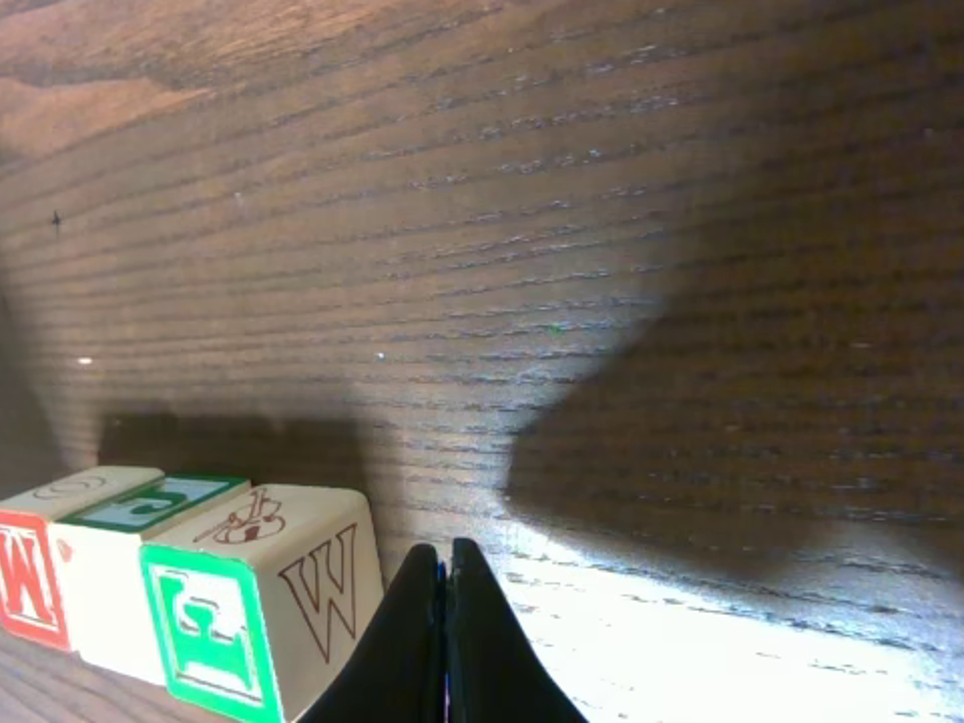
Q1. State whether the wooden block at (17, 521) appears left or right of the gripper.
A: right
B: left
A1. B

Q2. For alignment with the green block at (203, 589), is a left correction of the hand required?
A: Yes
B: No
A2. A

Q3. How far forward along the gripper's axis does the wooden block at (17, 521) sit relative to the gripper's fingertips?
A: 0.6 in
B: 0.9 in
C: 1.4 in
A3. C

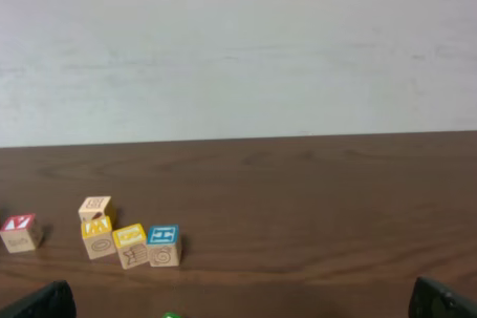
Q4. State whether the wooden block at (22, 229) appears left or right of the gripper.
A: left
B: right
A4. A

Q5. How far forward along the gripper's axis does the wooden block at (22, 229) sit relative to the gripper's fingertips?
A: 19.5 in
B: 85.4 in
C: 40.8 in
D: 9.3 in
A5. D

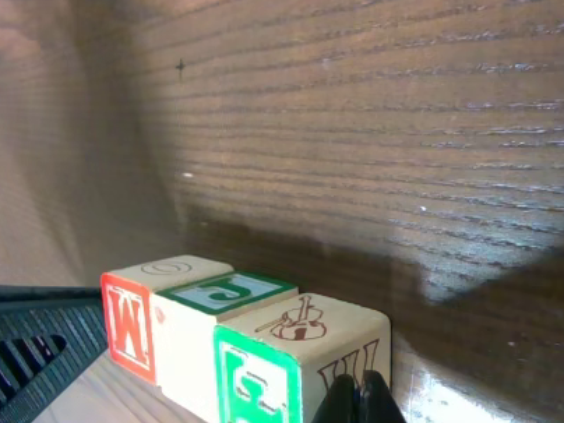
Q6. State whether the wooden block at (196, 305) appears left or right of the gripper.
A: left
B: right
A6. A

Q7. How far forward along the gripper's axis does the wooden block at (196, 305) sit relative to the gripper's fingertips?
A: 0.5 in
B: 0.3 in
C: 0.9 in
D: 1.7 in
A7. C

